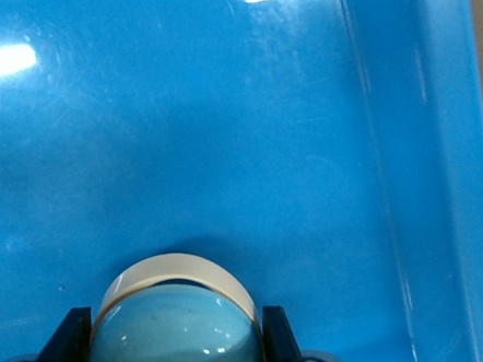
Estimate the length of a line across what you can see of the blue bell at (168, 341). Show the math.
True size ≈ 5.4 cm
Edge pixels: (91, 341), (261, 341)
Size in the image = 261 − 91 = 170 px
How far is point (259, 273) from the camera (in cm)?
16.8
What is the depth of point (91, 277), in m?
0.170
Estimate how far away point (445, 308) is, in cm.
14.9
